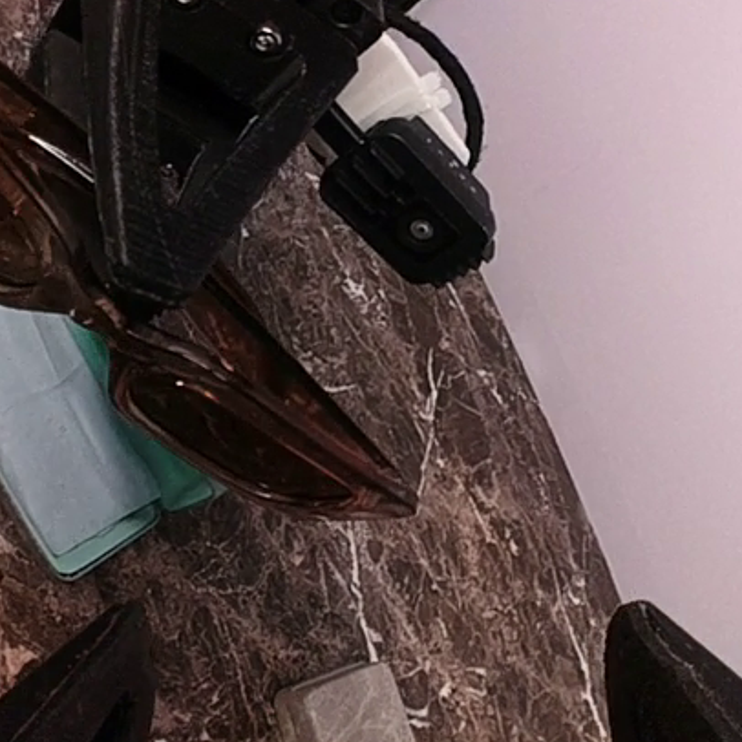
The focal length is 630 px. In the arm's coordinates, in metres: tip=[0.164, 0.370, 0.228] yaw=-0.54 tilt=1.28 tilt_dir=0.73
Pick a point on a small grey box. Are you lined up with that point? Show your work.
Small grey box: at (340, 717)
Spot straight below the gripper: (23, 679)
Gap right in the image ≈ 0.153 m
Gap up in the image ≈ 0.007 m (measured in the arm's xy plane; from this camera angle, the point appears below the landing spot)
Image right, in the arm's axes = (cos(yaw), sin(yaw)) = (cos(-0.54), sin(-0.54)) = (0.858, -0.514)
Image up, in the arm's axes = (-sin(yaw), cos(yaw)) = (0.514, 0.858)
Move = gap right × image right + gap up × image up = 0.153 × (0.858, -0.514) + 0.007 × (0.514, 0.858) = (0.135, -0.073) m
Goal = tip + move = (0.164, 0.370) + (0.135, -0.073) = (0.299, 0.297) m
Length of the move = √(0.135² + (-0.073)²) = 0.153 m
Lined up (within 0.02 m)? 0.153 ≥ 0.02, so no
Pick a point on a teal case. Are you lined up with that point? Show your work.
Teal case: at (88, 483)
Spot straight below the gripper: (23, 679)
Gap right in the image ≈ 0.009 m
Gap up in the image ≈ 0.101 m
Image right, in the arm's axes = (cos(yaw), sin(yaw)) = (cos(-0.54), sin(-0.54)) = (0.858, -0.514)
Image up, in the arm's axes = (-sin(yaw), cos(yaw)) = (0.514, 0.858)
Move = gap right × image right + gap up × image up = 0.009 × (0.858, -0.514) + 0.101 × (0.514, 0.858) = (0.060, 0.082) m
Goal = tip + move = (0.164, 0.370) + (0.060, 0.082) = (0.224, 0.452) m
Length of the move = √(0.060² + 0.082²) = 0.102 m
Lined up (within 0.02 m)? 0.102 ≥ 0.02, so no
